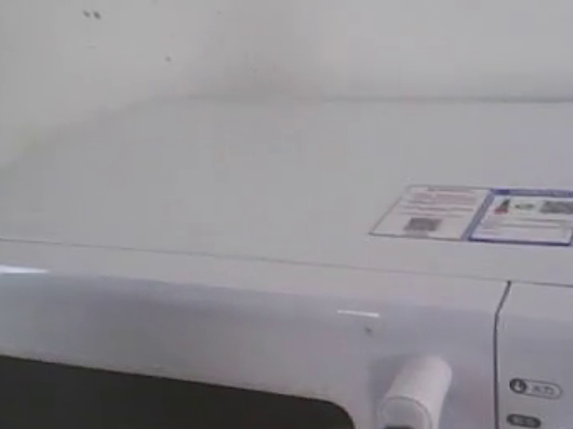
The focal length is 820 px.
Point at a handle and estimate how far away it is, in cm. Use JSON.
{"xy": [408, 393], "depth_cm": 29.9}
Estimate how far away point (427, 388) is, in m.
0.304
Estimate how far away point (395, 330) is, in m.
0.322
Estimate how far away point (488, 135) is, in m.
0.504
